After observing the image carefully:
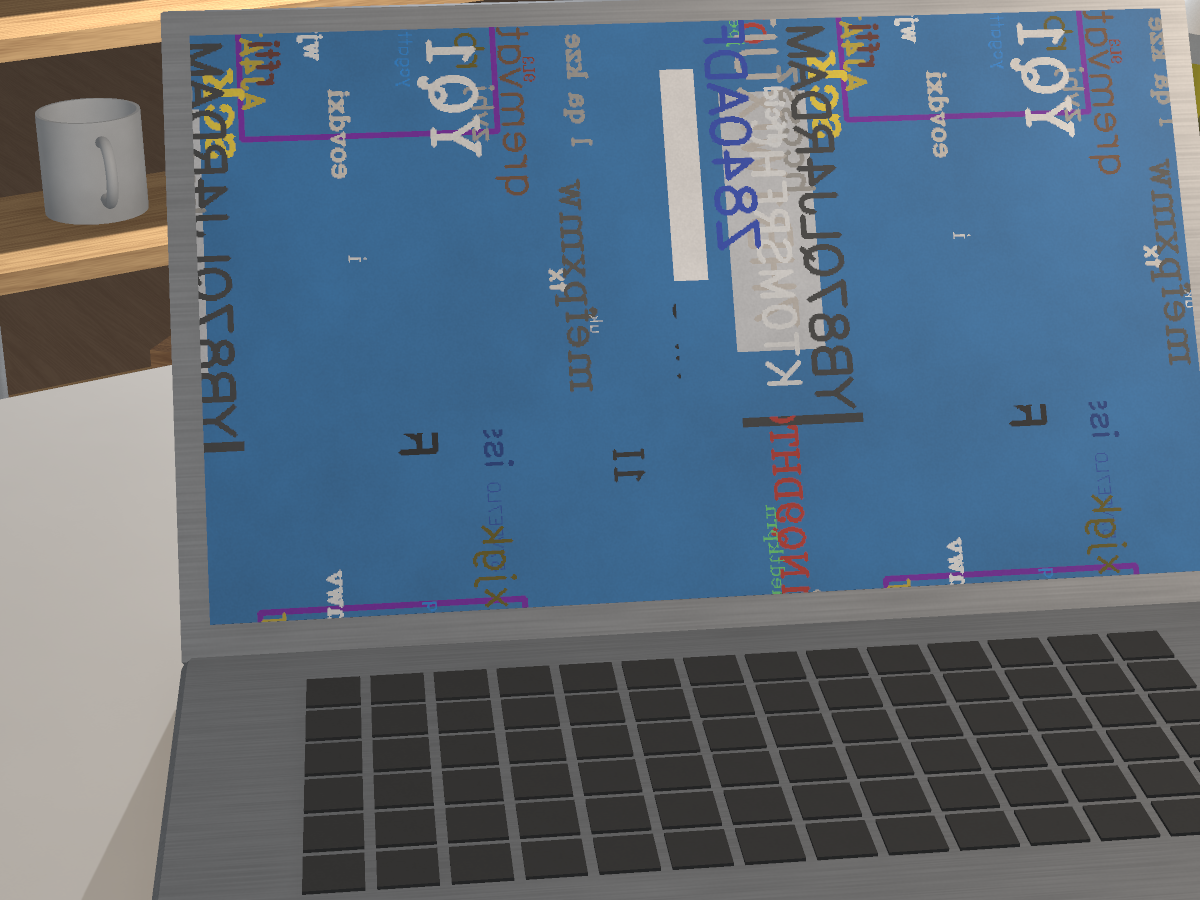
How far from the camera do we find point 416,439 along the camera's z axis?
69.5 centimetres

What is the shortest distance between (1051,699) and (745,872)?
0.129 meters

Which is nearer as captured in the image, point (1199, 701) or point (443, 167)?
point (1199, 701)

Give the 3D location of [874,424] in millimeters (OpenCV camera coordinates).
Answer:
(88, -8, 710)

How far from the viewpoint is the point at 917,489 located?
707mm

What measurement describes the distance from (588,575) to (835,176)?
0.506 feet

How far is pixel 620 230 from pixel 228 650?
0.182 metres

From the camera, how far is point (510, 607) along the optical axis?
2.261ft

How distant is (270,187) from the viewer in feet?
2.311

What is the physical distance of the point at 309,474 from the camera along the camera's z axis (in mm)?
690

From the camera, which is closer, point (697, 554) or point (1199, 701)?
point (1199, 701)

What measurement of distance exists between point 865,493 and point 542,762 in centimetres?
15.1

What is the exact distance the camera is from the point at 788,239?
2.353 ft

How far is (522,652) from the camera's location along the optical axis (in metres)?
0.680

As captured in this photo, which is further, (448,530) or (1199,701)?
(448,530)

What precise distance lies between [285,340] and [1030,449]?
24.1 cm

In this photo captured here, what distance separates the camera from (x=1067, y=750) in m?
0.624

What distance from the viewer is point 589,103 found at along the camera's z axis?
719mm

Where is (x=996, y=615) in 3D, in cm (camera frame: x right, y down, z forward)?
(12.6, 5.2, 70.2)

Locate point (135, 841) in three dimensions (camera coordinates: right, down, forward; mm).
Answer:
(-127, 107, 607)

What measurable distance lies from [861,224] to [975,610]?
130 millimetres
